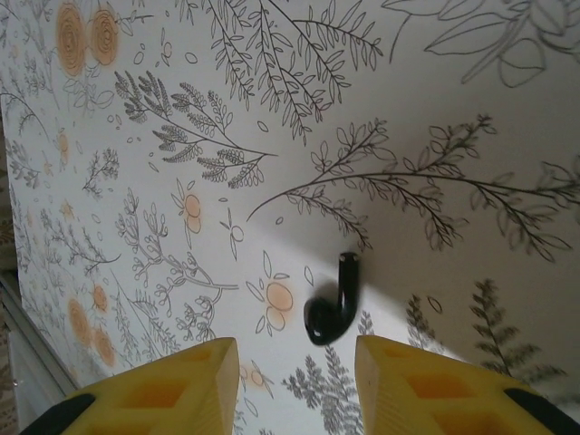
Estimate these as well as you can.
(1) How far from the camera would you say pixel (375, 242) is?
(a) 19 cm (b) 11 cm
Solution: b
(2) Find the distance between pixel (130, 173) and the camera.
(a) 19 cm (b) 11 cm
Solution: a
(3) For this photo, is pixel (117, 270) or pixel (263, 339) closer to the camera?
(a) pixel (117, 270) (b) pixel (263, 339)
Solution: b
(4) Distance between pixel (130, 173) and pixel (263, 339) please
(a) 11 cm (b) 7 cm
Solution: a
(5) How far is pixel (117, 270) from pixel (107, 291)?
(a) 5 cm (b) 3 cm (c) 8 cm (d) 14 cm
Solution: b
